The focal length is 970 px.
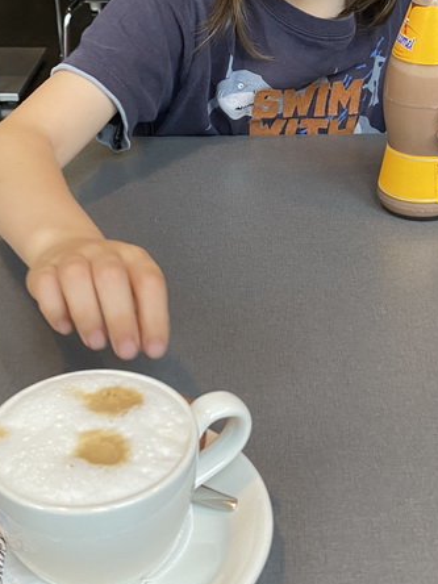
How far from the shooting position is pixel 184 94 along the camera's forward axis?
1101 mm

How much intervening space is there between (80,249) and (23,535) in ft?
0.73

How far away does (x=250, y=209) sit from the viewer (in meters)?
0.81

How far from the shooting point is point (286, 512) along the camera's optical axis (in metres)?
0.53

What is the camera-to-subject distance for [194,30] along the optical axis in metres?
1.04

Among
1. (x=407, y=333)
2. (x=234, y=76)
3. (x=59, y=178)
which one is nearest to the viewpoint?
(x=407, y=333)

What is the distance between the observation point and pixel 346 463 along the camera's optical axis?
1.82ft

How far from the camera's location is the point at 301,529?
20.3 inches

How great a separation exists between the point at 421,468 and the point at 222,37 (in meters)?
0.66

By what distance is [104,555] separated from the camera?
43 cm

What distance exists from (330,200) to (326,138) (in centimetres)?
13

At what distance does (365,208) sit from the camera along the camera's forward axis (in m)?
0.81

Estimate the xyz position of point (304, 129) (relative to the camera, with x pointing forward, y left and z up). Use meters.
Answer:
(1.18, -0.11, 0.20)

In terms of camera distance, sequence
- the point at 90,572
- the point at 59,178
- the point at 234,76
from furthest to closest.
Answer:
1. the point at 234,76
2. the point at 59,178
3. the point at 90,572

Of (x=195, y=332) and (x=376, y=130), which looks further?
(x=376, y=130)

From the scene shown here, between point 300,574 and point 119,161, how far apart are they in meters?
0.52

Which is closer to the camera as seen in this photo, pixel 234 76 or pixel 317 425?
pixel 317 425

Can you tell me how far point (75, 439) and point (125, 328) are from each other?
0.13 m

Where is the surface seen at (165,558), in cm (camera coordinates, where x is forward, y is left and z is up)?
(47, 3, -12)

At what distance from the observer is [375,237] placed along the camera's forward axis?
0.77 meters

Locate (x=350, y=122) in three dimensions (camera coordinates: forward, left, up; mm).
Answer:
(1195, -165, 212)

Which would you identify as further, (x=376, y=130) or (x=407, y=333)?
(x=376, y=130)

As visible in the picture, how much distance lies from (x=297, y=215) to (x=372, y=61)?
1.40 ft
